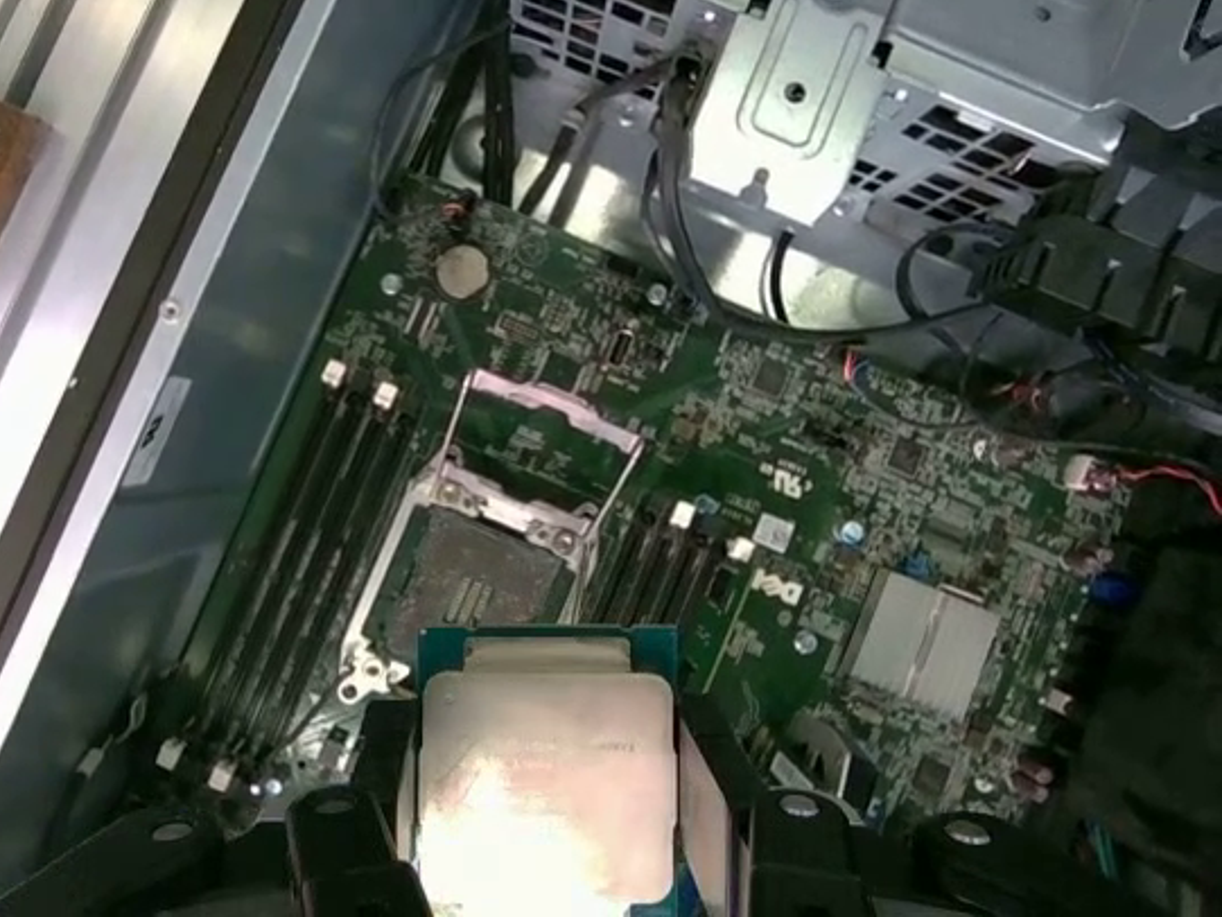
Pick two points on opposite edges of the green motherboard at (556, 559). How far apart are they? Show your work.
True span ~ 29.9 cm
Opposite edges: (273, 443), (1021, 751)
Apparent span = sqrt((1021 - 273)**2 + (751 - 443)**2) = 809 px
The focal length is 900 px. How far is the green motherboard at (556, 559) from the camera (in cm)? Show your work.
Depth = focal length * true span / apparent span = 900 * 29.9 / 809 = 33.3 cm
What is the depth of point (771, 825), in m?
0.10
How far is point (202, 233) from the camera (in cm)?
19.2
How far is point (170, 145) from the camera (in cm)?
36.8
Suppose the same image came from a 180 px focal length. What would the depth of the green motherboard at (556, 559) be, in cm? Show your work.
Depth = focal length * true span / apparent span = 180 * 29.9 / 809 = 6.7 cm
